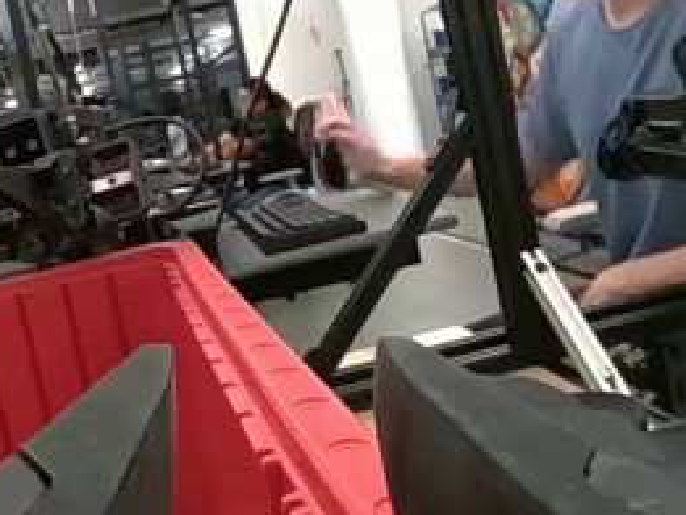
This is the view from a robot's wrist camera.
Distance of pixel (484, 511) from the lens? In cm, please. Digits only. 7.9
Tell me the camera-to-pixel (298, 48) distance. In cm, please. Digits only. 617.7
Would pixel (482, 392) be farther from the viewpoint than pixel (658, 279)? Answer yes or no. no
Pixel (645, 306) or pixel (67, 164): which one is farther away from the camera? pixel (645, 306)
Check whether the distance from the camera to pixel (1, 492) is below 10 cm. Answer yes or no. yes
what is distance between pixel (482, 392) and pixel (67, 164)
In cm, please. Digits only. 51.3
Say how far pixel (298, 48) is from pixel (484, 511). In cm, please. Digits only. 630.0
